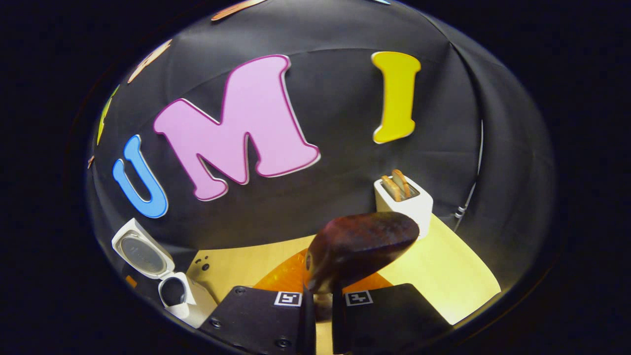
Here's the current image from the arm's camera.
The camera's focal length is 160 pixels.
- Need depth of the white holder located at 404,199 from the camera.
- 39 cm
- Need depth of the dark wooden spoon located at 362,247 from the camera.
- 5 cm
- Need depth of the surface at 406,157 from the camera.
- 47 cm
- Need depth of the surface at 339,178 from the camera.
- 45 cm
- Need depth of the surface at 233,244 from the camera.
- 54 cm
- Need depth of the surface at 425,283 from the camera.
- 25 cm
